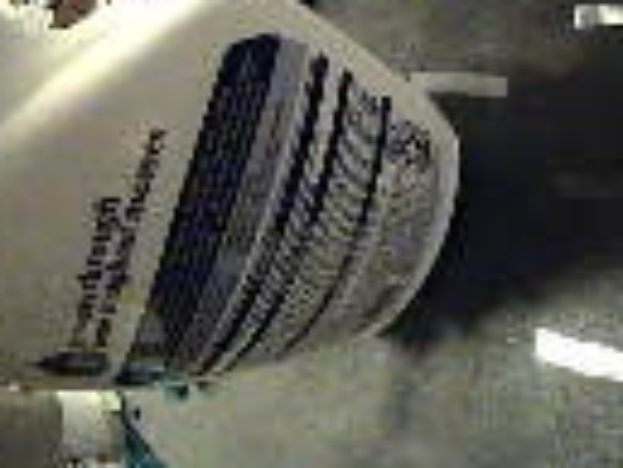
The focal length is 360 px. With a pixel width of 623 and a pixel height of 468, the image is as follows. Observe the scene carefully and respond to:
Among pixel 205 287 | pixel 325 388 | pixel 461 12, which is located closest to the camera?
pixel 205 287

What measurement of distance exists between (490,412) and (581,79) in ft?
0.440

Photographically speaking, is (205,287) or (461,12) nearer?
(205,287)

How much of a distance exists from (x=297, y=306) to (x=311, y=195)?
2.6 cm

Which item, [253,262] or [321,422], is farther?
[321,422]

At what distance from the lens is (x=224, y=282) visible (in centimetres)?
6.3

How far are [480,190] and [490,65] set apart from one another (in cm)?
5.6

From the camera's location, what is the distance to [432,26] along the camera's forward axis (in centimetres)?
14.9

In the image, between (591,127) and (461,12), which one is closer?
(591,127)

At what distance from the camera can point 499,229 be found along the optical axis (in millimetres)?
125

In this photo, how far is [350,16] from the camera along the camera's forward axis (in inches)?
7.39

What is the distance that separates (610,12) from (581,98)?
4.2cm

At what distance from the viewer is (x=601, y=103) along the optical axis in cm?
9.7

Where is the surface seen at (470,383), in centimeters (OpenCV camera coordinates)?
(5.5, 6.1, 13.2)

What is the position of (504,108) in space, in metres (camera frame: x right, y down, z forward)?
(0.076, -0.047, 0.123)

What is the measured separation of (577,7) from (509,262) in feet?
0.366

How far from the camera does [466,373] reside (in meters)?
0.133

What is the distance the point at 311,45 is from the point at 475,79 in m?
0.107

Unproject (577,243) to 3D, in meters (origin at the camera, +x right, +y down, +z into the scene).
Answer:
(0.089, 0.009, 0.105)

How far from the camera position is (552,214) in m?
0.111

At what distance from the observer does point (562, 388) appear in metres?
0.108

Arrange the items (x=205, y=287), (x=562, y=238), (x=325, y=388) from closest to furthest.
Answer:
(x=205, y=287) < (x=562, y=238) < (x=325, y=388)

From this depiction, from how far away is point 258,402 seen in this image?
210 mm
